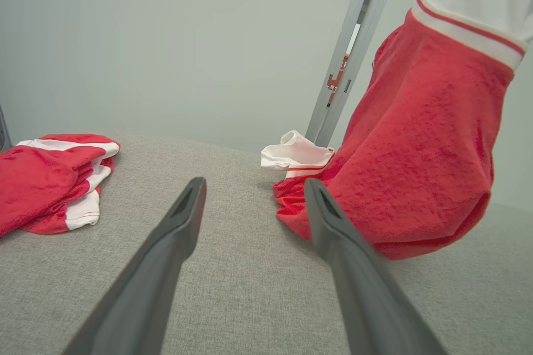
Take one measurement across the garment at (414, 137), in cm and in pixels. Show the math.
Physical size ≈ 12.5 cm
Edge pixels: (362, 98), (490, 195)
Apparent size = √((490 − 362)² + (195 − 98)²) = 161 px
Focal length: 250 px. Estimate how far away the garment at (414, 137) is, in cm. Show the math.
Distance from the camera = focal length × physical size / apparent size = 250 × 12.5 / 161 = 19.4 cm
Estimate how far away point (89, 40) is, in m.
0.628
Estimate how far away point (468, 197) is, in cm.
17.2
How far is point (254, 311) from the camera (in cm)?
19.8
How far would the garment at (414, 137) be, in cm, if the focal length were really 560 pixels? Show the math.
Distance from the camera = focal length × physical size / apparent size = 560 × 12.5 / 161 = 43.5 cm
